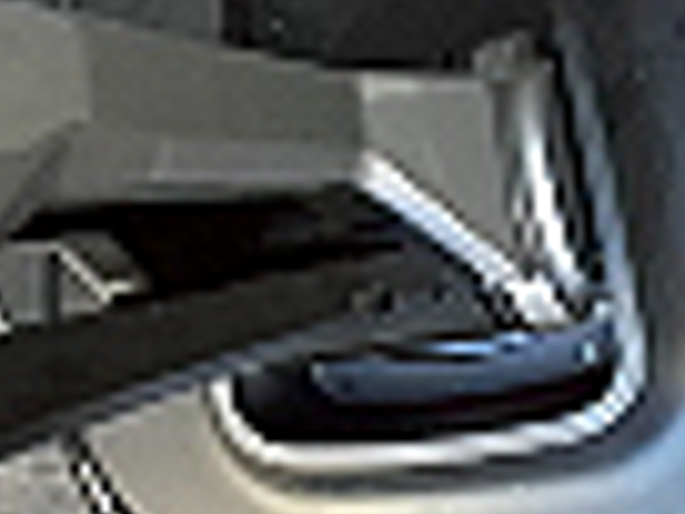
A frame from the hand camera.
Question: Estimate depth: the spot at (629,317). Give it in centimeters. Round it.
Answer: About 36 cm.

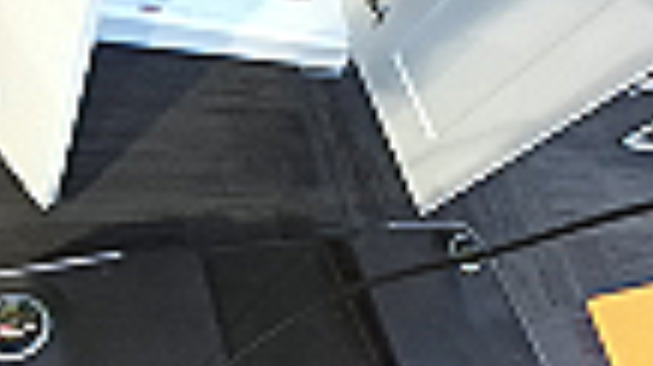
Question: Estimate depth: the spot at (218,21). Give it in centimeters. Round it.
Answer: About 99 cm.

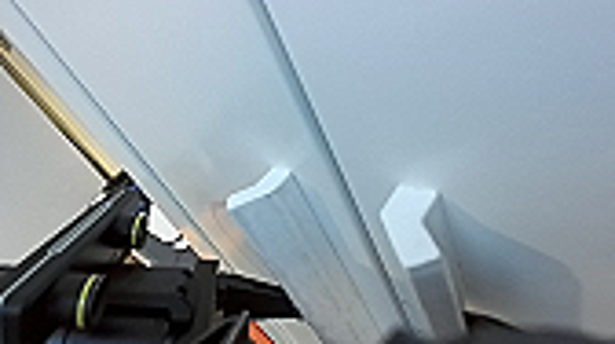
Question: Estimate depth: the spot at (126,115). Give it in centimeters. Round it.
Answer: About 30 cm.

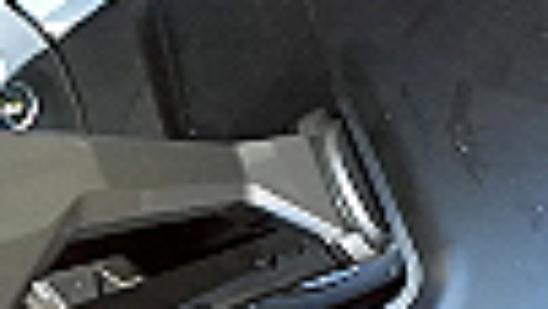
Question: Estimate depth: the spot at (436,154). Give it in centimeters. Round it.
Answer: About 39 cm.

